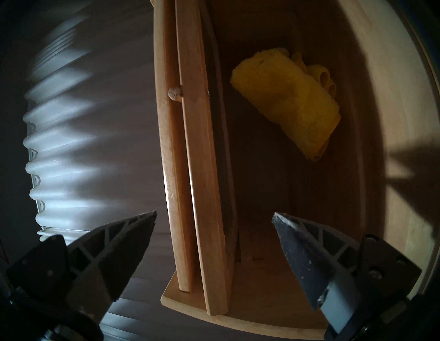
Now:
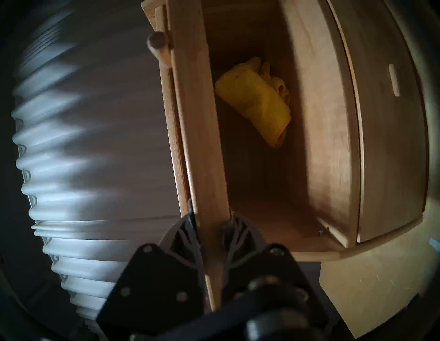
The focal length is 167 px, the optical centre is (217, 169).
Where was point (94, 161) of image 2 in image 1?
[102, 170]
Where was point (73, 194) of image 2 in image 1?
[80, 202]
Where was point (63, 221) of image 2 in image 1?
[68, 230]
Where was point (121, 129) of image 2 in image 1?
[131, 139]
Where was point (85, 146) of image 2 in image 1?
[94, 154]
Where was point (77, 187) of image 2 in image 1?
[84, 196]
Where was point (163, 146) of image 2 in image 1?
hidden
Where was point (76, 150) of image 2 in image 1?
[84, 159]
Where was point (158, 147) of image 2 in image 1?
hidden
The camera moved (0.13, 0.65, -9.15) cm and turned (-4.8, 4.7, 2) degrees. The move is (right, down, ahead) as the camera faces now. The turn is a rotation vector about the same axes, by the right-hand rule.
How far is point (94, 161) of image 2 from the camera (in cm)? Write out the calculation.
Same point in image 1: (102, 170)
Lens distortion: too large to triangulate
Depth by eye ≈ 110.2 cm
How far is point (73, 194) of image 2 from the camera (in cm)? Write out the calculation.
Same point in image 1: (80, 202)
Lens distortion: too large to triangulate
Depth by eye ≈ 116.8 cm
